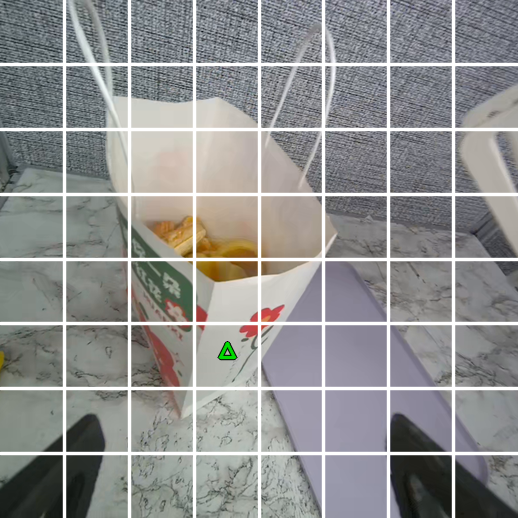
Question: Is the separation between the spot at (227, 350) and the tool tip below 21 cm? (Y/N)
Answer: Y.

